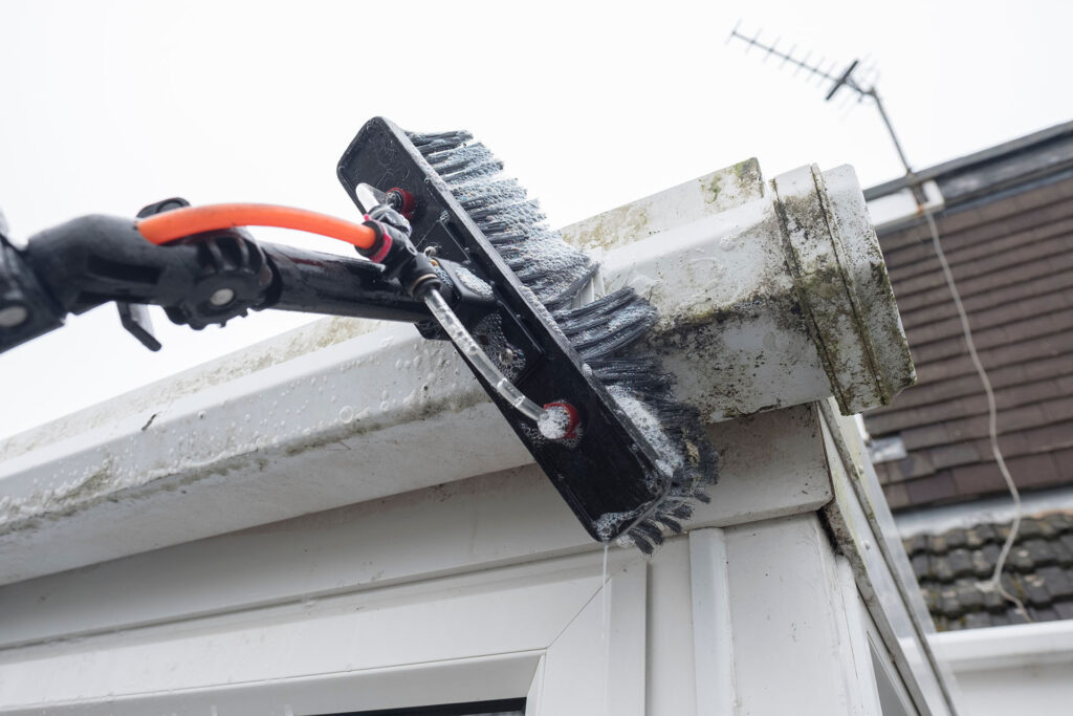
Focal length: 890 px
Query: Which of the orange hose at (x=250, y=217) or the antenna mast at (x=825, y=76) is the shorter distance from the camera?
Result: the orange hose
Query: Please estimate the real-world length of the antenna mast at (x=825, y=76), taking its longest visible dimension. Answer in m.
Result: approx. 1.191 meters
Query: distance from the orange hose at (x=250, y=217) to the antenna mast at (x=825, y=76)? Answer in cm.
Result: approx. 482.6 centimeters
